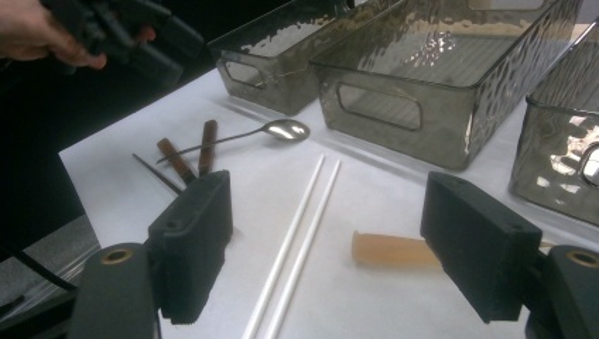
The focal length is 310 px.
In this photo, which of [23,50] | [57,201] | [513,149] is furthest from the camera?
[57,201]

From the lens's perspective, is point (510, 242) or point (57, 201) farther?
point (57, 201)

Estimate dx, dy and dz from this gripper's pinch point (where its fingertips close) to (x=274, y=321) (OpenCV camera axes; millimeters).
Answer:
(-24, 89, 81)

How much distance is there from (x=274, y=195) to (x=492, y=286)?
0.221 m

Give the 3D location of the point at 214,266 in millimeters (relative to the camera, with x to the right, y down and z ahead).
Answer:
(-23, 26, 82)

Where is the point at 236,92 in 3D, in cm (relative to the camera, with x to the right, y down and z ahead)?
(-9.0, -11.1, 43.9)

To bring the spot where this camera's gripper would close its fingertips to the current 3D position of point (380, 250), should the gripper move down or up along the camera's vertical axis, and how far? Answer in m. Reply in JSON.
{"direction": "down", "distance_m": 0.045}

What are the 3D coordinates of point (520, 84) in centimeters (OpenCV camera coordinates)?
(19.2, -7.5, 26.5)

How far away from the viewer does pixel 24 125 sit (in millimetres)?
1035

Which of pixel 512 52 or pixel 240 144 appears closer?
pixel 512 52

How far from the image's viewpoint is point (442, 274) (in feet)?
0.621

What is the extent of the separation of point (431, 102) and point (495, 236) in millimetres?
170

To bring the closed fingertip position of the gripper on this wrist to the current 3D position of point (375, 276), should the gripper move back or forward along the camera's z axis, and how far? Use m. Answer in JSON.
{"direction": "forward", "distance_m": 0.087}

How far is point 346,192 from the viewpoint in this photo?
0.259 m

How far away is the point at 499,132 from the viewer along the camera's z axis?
267mm

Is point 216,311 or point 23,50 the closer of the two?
point 216,311

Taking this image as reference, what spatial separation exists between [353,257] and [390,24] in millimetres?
289

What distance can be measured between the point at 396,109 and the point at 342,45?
0.300ft

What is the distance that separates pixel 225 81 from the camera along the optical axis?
0.444 m

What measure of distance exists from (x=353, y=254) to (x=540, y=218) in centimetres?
12.4

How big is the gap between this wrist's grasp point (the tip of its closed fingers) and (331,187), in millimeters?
159

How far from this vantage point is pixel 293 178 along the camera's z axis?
0.290m

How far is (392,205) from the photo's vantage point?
0.239 metres

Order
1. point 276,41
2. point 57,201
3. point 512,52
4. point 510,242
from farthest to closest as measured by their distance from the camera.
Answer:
point 57,201
point 276,41
point 512,52
point 510,242

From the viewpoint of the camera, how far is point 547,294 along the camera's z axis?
0.198ft

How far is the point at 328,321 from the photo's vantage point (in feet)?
0.609

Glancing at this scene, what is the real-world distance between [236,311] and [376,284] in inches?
3.70
